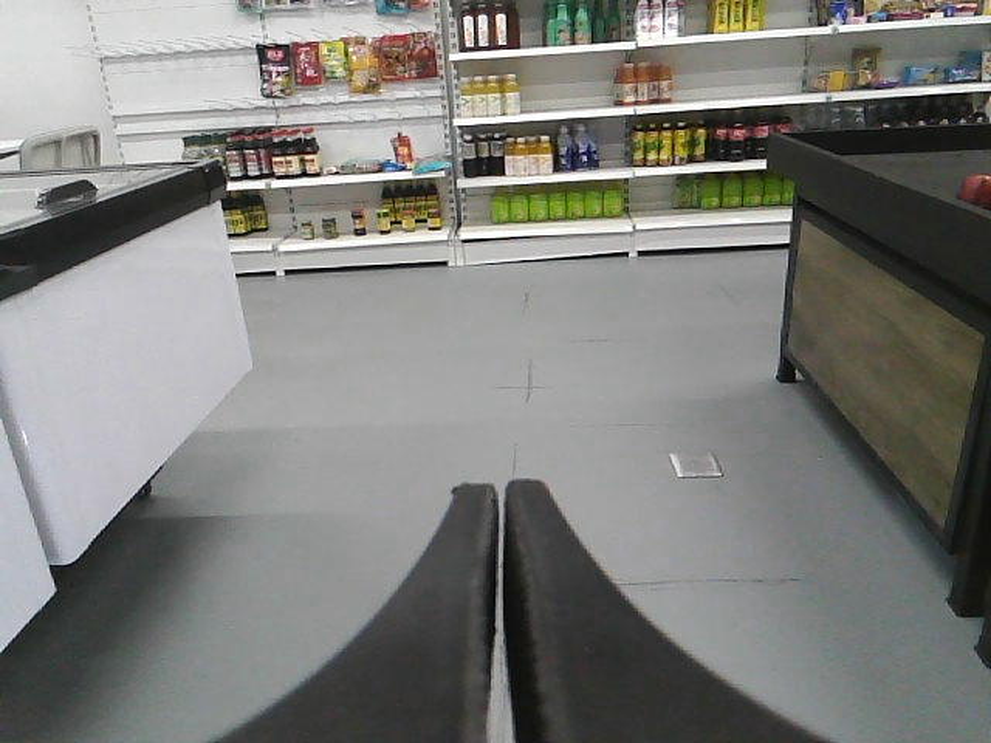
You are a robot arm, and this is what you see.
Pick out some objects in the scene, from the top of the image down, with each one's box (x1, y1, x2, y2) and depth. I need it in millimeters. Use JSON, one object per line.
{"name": "snack bag", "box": [291, 42, 324, 87], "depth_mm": 4021}
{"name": "snack bag", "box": [255, 43, 294, 98], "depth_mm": 3981}
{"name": "white store shelf", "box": [458, 167, 633, 190], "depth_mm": 3853}
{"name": "green bottle", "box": [722, 172, 743, 207], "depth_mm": 3975}
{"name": "green bottle", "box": [698, 173, 722, 209], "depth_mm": 3960}
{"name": "green bottle", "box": [602, 181, 624, 218], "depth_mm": 3982}
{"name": "green bottle", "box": [491, 190, 509, 224], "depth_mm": 4024}
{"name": "green bottle", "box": [509, 190, 530, 223], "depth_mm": 4039}
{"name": "green bottle", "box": [548, 190, 567, 221], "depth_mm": 4004}
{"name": "green bottle", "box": [567, 190, 585, 220], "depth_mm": 4004}
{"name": "white store shelf", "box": [632, 206, 793, 232], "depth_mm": 3926}
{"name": "white store shelf", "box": [458, 217, 633, 241], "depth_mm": 3903}
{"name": "white store shelf", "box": [279, 226, 451, 255], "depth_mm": 4012}

